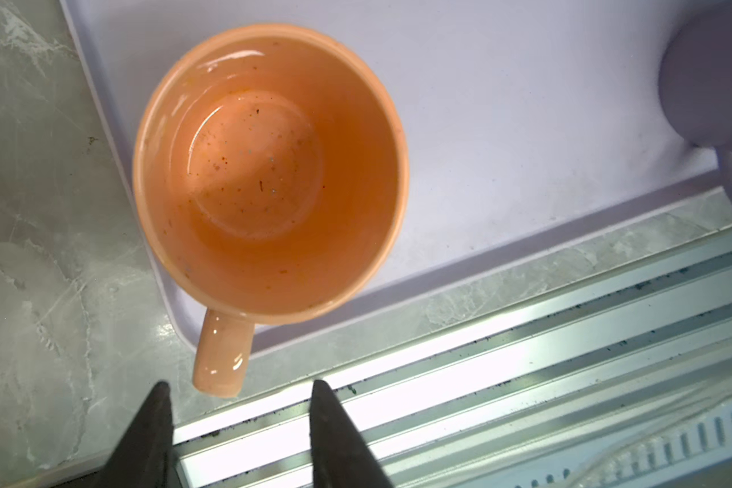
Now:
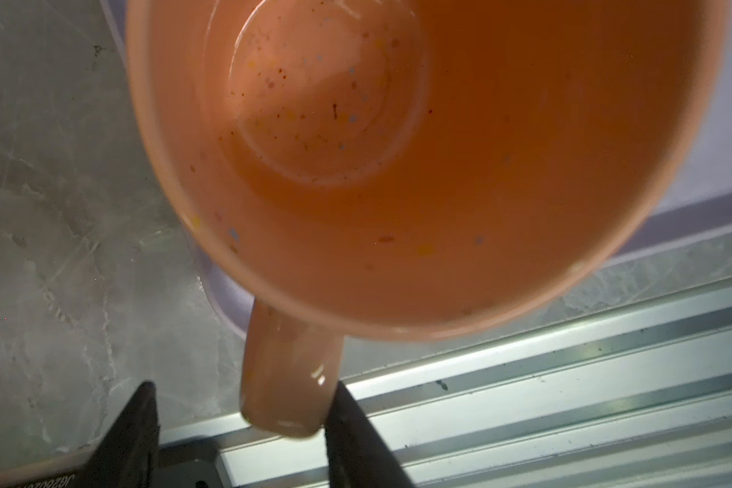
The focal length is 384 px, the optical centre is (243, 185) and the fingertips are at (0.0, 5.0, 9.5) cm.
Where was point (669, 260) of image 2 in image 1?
[492, 286]
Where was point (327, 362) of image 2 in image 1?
[244, 348]
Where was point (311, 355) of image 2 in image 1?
[235, 343]
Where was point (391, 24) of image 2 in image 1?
[296, 130]
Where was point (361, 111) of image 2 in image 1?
[278, 186]
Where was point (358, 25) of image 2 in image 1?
[275, 130]
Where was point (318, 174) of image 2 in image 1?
[251, 230]
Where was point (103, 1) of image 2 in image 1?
[98, 107]
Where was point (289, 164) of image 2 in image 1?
[230, 222]
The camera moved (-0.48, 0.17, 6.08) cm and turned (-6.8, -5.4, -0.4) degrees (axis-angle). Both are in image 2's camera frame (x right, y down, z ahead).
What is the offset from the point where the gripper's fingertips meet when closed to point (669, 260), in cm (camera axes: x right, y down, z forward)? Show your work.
In image 1: (492, 286)
Lens distortion: small
Corrected for the turn = (492, 286) rotated by (6.8, 5.4, 0.4) degrees = (539, 246)
Disparity in x = 539 - 669 = -130 px
Pixels from centre = 539 - 243 = 296 px
Depth = (focal length * move right - pixels from centre * move ahead) / disparity = (384 * (-0.48) - 296 * 6.08) / (-130) = (-184.32 - 1799.68) / (-130) = -1984 / (-130) = 15.3 cm
Right of the camera ≈ 17.0 cm
Down from the camera ≈ 2.8 cm
From the fingertips = (right, down, depth) - fingertips = (17.0, 2.8, 15.3) - (0.0, 5.0, 9.5) = (17.0, -2.2, 5.8) cm
Between the fingers? no
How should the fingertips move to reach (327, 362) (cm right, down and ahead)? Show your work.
In image 1: (244, 348)
Lens distortion: small, but non-square pixels can throw off triangulation
Depth ≈ 8.0 cm
Right of the camera ≈ 1.8 cm
Down from the camera ≈ 3.5 cm
From the fingertips = (right, down, depth) - fingertips = (1.8, 3.5, 8.0) - (0.0, 5.0, 9.5) = (1.8, -1.5, -1.5) cm
Between the fingers? no
